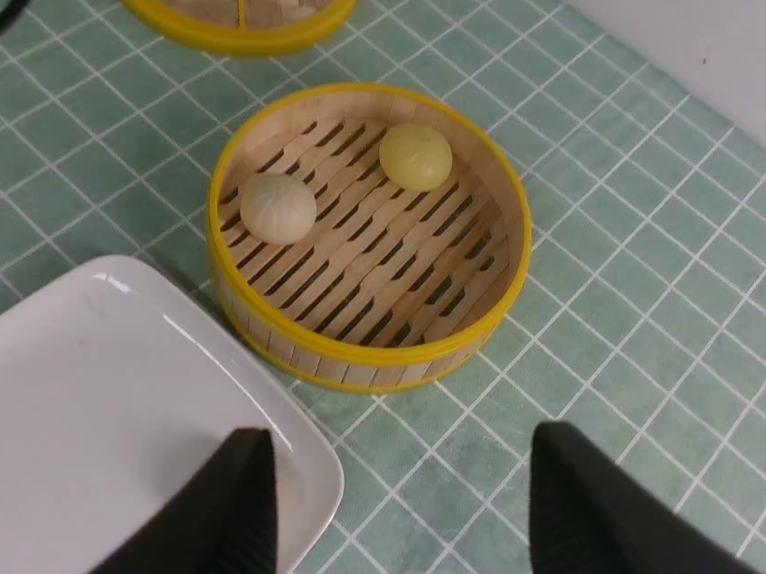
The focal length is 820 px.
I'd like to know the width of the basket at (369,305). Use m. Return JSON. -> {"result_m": 0.22}
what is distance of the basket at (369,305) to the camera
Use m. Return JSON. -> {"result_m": 0.57}
